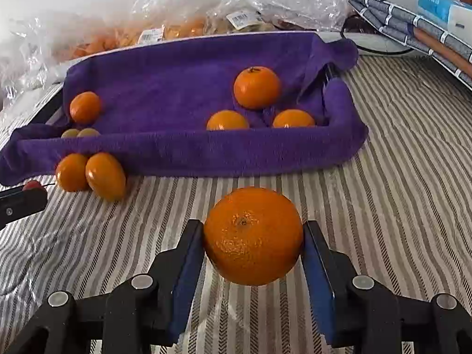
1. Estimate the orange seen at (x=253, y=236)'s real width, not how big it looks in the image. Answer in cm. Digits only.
3.8
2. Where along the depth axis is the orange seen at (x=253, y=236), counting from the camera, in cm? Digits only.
10.3
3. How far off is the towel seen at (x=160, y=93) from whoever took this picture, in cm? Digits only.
31.6
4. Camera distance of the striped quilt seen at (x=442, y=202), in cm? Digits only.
17.4
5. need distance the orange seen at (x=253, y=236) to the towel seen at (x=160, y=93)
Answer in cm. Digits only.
25.9
